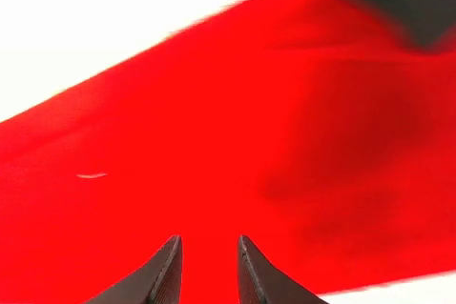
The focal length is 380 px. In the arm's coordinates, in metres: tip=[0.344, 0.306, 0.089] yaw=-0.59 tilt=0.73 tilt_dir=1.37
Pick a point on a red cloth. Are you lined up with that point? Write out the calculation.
Red cloth: pixel (286, 124)
Where the gripper would land if lowered vertically: (249, 206)
Error right in the picture ≈ 0.020 m
Error up in the picture ≈ 0.046 m
Picture right, in the arm's axes = (cos(yaw), sin(yaw)) = (cos(-0.59), sin(-0.59)) = (0.831, -0.556)
Picture up, in the arm's axes = (-sin(yaw), cos(yaw)) = (0.556, 0.831)
Move = error right × picture right + error up × picture up = 0.020 × (0.831, -0.556) + 0.046 × (0.556, 0.831) = (0.042, 0.027) m
New position = tip + move = (0.344, 0.306) + (0.042, 0.027) = (0.386, 0.333) m
Distance to move = √(0.042² + 0.027²) = 0.050 m
Lined up (within 0.02 m)? 0.050 ≥ 0.02, so no
